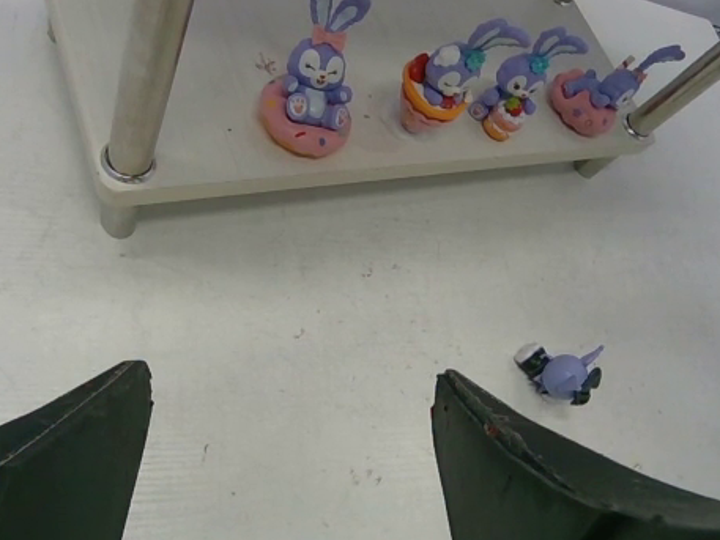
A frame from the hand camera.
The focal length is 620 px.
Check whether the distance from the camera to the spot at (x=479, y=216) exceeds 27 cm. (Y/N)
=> Y
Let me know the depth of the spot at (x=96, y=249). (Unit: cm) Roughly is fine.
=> 38 cm
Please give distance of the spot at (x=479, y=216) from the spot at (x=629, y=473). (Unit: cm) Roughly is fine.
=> 47 cm
